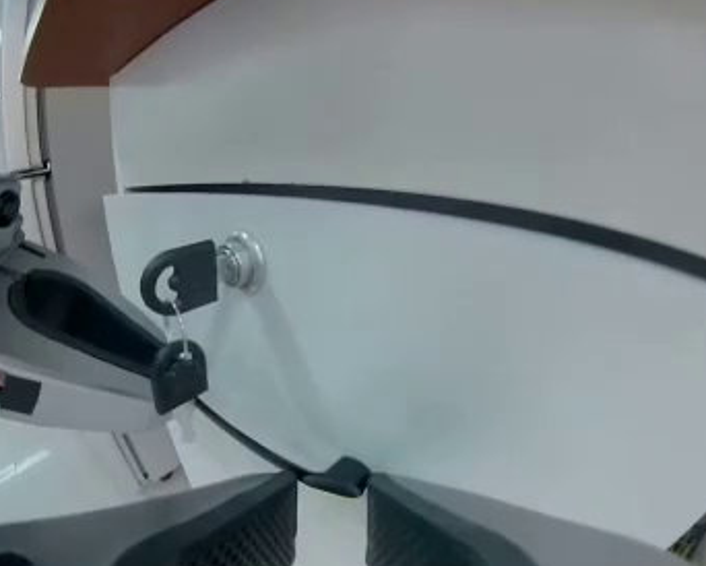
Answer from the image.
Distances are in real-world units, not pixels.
What's the distance between pixel 228,60 and pixel 335,133? Roughly is fine. Say it as you would aloud. -> six centimetres
Which is closer to the camera if you compare pixel 79,469 and pixel 585,217? -> pixel 585,217
Does pixel 91,279 or pixel 73,397 sit farther from the camera? -> pixel 91,279
